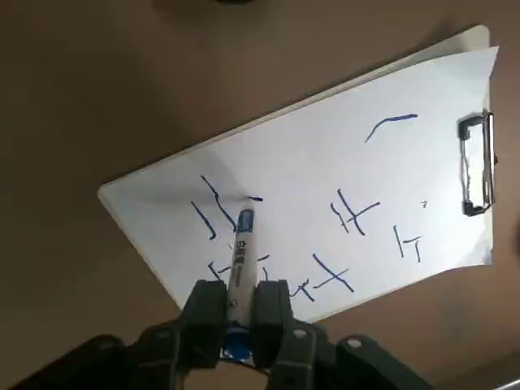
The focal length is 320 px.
**Question:** What gripper opening do I need for the dark metal clip?
[A] 6.6 centimetres [B] 3.1 centimetres
**Answer:** [B] 3.1 centimetres

**Question:** The dark metal clip — depth?
[A] 13.5 centimetres [B] 26.7 centimetres
**Answer:** [B] 26.7 centimetres

**Question:** What's the distance from my viewpoint to the blue pen?
[A] 15.5 centimetres [B] 22.7 centimetres
**Answer:** [A] 15.5 centimetres

